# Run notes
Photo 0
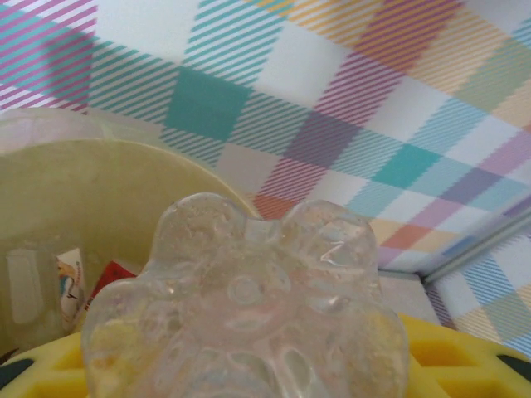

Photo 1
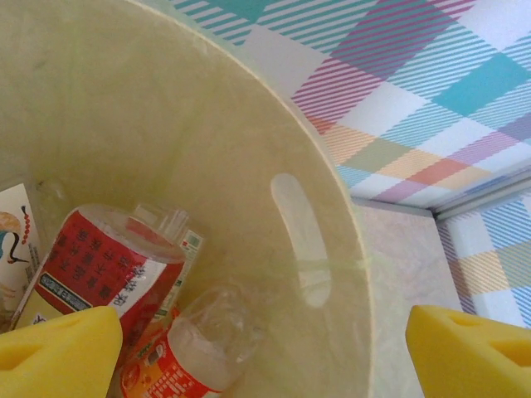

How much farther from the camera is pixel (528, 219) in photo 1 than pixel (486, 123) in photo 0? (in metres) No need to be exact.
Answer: 0.19
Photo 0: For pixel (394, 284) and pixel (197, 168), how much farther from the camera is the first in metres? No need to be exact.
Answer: 0.48
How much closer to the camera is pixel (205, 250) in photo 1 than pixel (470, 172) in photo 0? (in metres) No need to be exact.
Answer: 0.30
